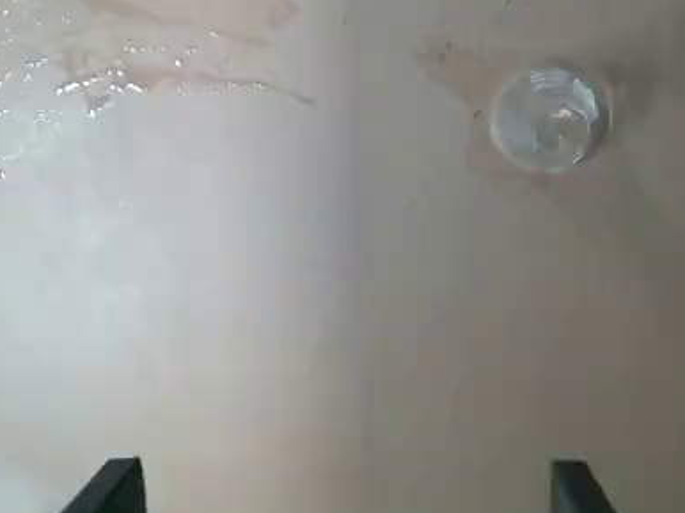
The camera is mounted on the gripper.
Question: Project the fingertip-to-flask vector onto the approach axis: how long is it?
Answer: 0.41 meters

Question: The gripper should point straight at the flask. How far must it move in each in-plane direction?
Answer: right by 0.14 meters / up by 0.09 meters

